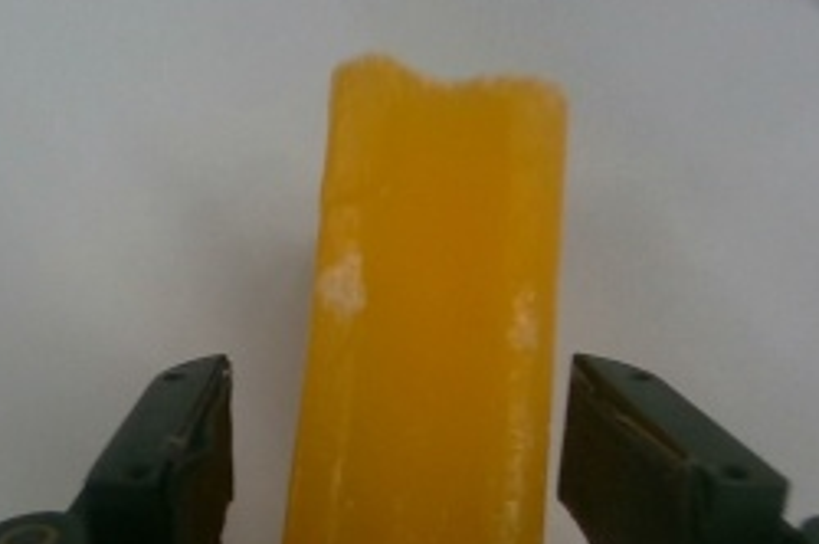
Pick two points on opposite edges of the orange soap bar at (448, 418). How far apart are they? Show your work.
True size ≈ 2.7 cm
Endpoints: (302, 409), (548, 425)
Size in pixels = √((548 − 302)² + (425 − 409)²) = 247 px
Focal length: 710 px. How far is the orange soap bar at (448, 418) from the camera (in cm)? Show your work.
Depth = focal length × true size / size in pixels = 710 × 2.7 / 247 = 7.8 cm
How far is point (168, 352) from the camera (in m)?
0.144
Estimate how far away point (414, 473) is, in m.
0.076
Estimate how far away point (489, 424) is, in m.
0.076
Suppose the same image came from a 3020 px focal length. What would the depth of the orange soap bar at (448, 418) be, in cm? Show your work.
Depth = focal length × true size / size in pixels = 3020 × 2.7 / 247 = 33.0 cm
